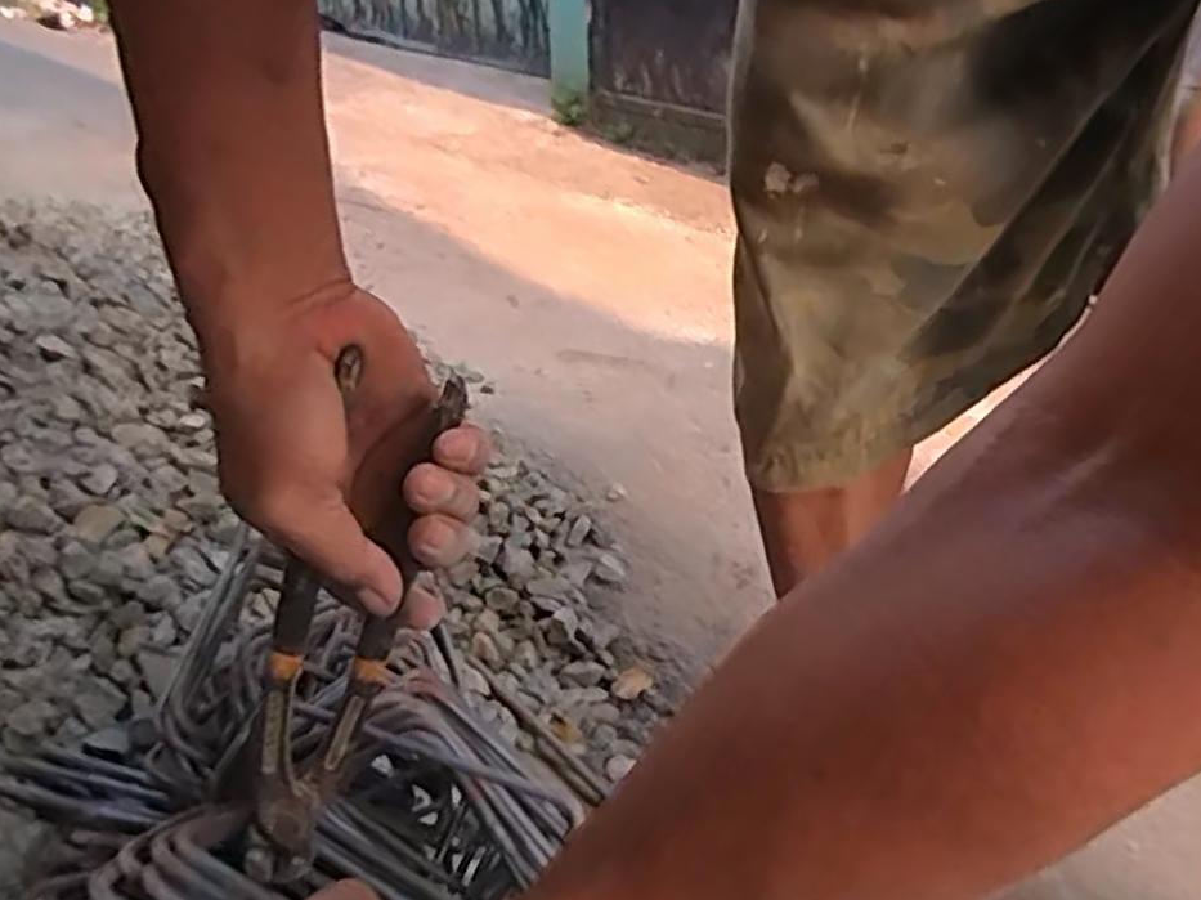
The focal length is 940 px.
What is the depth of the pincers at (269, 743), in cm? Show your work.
Endpoints: (448, 378), (296, 873)
True span ≈ 20.1 cm
Span in pixels = sqrt((448 - 296)^2 + (873 - 378)^2) = 518 px
Distance = focal length * true span / span in pixels = 940 * 20.1 / 518 = 36.5 cm
